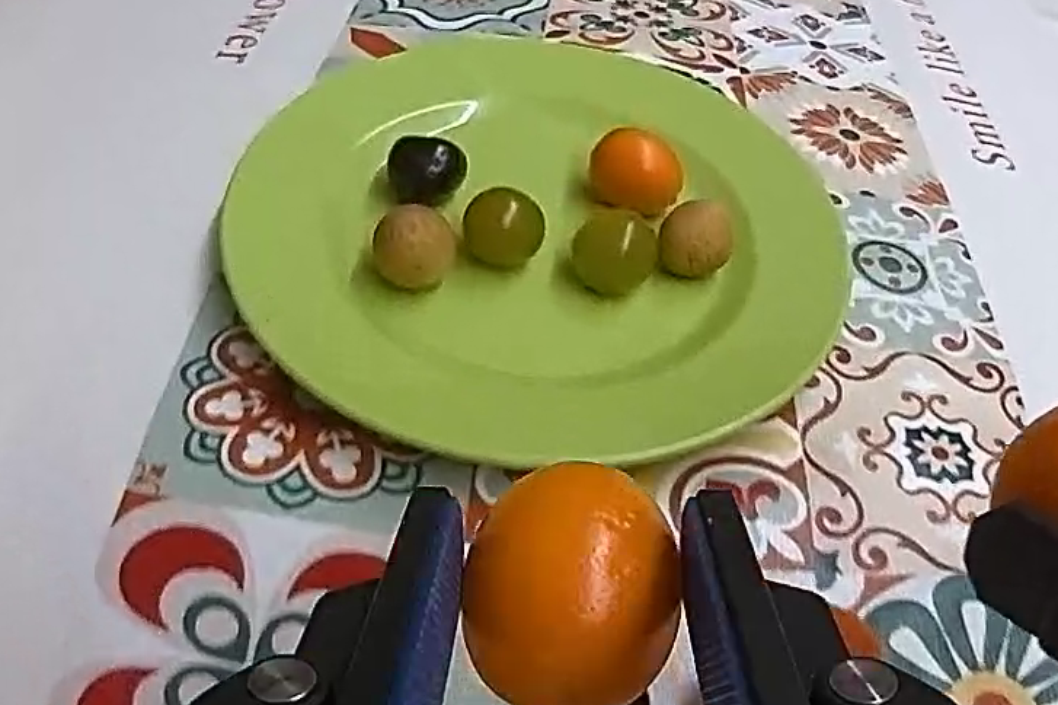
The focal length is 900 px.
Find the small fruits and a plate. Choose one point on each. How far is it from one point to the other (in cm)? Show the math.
Small fruits: pixel (502, 226), depth ≈ 29.0 cm
Plate: pixel (291, 303), depth ≈ 26.7 cm
Difference in the image plane ≈ 6.8 cm
Depth difference = 29.0 − 26.7 = 2.3 cm
Straight-line distance = √(difference in the image plane² + depth difference²) = √(6.8² + 2.3²) = 7.2 cm
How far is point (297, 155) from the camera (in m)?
0.316
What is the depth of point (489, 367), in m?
0.272
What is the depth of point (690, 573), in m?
0.112
